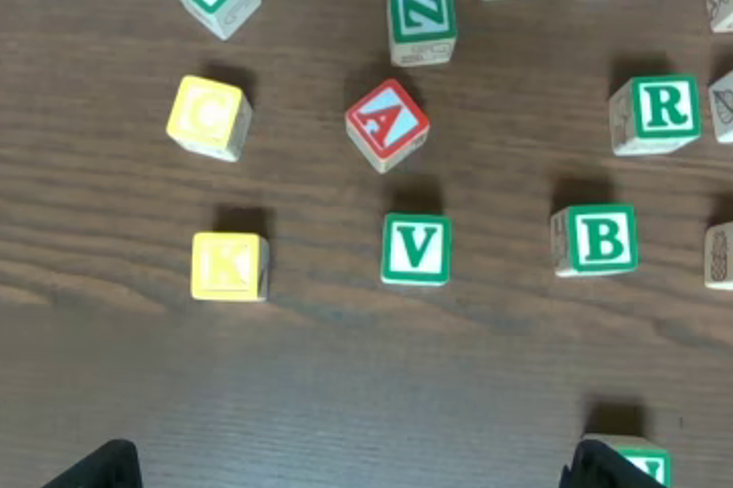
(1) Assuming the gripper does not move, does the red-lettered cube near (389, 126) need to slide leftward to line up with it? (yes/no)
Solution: Yes
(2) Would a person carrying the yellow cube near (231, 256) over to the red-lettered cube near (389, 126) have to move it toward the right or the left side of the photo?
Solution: Right
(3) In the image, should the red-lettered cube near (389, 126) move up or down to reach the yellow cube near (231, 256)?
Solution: Down
